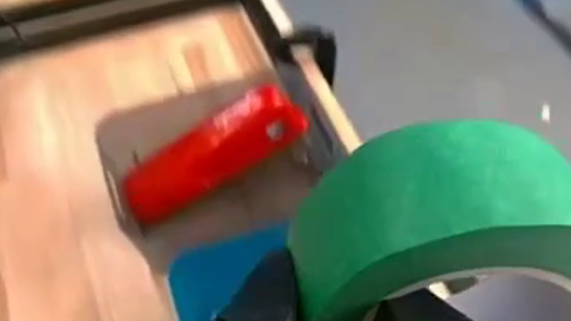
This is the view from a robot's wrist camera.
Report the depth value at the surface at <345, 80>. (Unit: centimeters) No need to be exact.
The camera is 183cm from the surface at <345, 80>.
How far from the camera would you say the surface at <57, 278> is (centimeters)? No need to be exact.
It's roughly 47cm from the lens.
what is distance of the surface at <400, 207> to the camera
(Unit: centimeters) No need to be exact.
It's 8cm away.
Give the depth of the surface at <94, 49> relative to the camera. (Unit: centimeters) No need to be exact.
Around 64cm.
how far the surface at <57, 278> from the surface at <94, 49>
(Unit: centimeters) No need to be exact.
Around 29cm, point to point.
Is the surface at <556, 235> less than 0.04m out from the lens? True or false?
false
